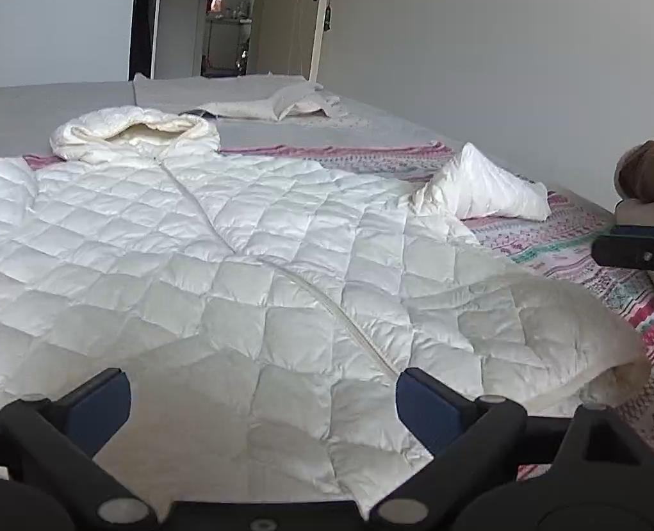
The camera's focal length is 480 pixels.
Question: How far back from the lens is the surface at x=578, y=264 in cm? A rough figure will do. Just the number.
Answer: 53

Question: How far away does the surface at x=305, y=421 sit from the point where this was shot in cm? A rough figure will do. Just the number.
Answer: 21

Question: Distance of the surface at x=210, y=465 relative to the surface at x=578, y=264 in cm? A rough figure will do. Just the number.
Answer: 51

